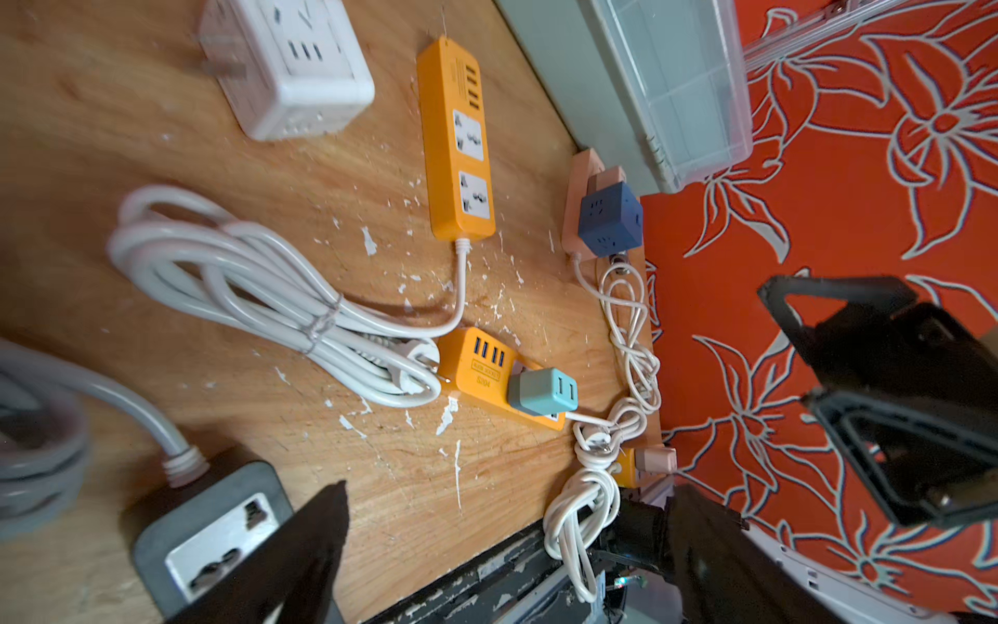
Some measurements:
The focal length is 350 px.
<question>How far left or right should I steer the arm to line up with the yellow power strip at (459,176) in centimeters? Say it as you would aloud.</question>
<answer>Left four centimetres.</answer>
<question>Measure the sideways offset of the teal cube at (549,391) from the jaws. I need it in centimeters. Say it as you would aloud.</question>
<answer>Right three centimetres.</answer>
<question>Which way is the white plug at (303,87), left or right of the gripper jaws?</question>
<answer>Left.</answer>
